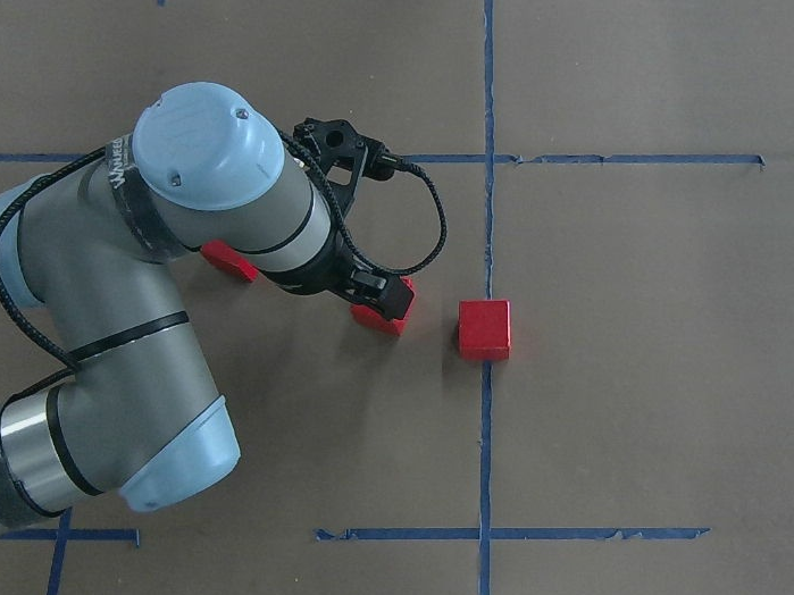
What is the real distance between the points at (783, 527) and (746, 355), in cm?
16.8
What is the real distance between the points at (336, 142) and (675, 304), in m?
0.40
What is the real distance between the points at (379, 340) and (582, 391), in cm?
21.5
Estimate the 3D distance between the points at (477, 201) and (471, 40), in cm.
21.2
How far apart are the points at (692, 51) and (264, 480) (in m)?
0.67
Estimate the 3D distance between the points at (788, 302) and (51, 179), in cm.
68.6
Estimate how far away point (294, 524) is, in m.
0.76
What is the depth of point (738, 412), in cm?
79.9
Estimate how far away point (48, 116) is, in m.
0.91
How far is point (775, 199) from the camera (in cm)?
88.6
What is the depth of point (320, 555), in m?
0.75
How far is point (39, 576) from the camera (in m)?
0.74
